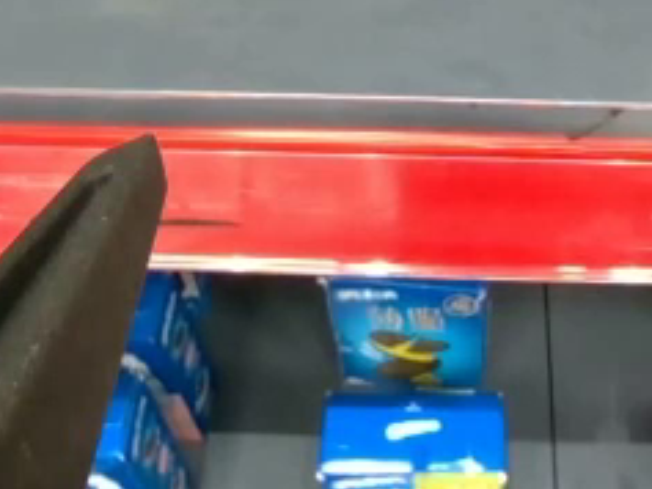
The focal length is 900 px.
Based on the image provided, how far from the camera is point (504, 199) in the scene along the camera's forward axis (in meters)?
0.232

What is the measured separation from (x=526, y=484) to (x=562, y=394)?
7.1 cm

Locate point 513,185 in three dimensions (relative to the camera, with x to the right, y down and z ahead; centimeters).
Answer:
(4.9, -1.5, 23.0)

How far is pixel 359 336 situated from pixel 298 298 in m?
0.100

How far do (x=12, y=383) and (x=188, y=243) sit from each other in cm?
16.8

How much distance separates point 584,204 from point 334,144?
67mm

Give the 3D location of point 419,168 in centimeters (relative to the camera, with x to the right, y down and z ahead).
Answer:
(2.5, -2.0, 23.1)

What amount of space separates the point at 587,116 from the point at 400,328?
37.1 cm

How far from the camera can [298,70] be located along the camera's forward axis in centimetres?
24.1

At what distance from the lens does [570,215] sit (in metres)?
0.232

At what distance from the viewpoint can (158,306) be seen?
57.2 centimetres

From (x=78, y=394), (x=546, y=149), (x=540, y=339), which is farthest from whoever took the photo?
(x=540, y=339)

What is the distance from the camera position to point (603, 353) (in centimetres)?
63.6

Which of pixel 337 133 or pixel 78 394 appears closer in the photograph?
pixel 78 394

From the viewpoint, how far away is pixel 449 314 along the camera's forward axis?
0.566 meters

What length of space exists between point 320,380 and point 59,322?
55.9 centimetres

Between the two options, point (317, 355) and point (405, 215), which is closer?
point (405, 215)

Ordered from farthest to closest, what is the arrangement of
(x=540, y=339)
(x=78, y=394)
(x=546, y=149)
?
(x=540, y=339), (x=546, y=149), (x=78, y=394)

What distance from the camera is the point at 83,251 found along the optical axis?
102 millimetres

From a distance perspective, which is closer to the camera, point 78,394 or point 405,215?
point 78,394

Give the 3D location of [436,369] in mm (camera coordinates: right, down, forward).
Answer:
(75, 83, 604)

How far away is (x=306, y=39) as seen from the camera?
0.249 meters

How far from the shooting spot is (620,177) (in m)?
0.224
